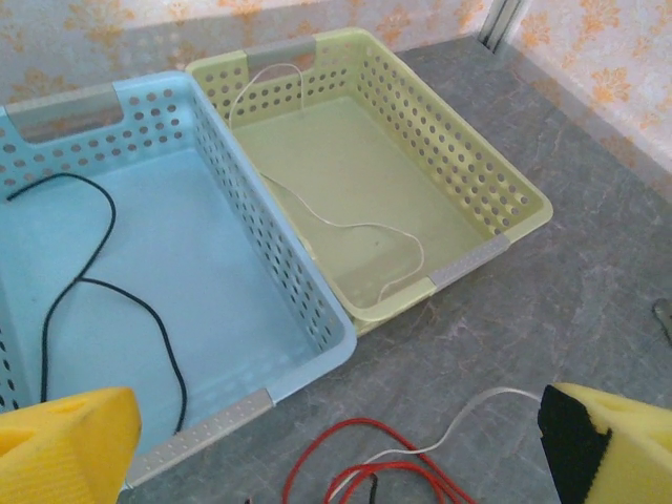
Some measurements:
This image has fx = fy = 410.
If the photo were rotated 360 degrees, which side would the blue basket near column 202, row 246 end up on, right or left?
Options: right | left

left

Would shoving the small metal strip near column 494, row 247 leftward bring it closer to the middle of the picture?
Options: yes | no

yes

